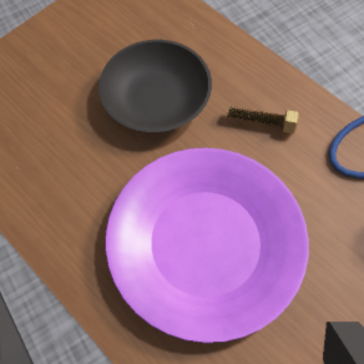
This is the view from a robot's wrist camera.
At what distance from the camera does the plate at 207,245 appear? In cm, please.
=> 36.6 centimetres
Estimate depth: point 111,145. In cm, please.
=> 40.8 centimetres
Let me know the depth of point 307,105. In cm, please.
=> 42.5 centimetres
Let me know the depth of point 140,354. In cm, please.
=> 33.6 centimetres
